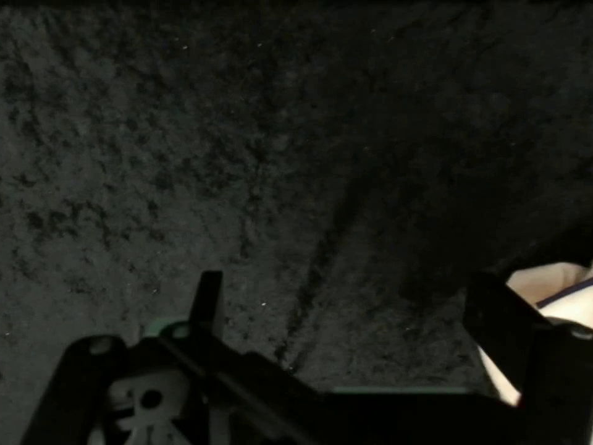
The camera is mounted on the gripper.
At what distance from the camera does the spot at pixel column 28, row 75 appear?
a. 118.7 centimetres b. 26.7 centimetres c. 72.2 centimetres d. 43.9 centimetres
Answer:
b. 26.7 centimetres
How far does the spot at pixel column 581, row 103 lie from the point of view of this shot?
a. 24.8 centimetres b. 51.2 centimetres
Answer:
a. 24.8 centimetres
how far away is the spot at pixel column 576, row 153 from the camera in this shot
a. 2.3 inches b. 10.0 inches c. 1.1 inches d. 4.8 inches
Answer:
b. 10.0 inches
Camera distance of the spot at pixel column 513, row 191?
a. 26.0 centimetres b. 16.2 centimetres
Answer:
a. 26.0 centimetres
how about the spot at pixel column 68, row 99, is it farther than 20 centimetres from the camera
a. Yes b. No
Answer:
a. Yes
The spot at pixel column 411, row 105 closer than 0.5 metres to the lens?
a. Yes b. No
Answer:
a. Yes
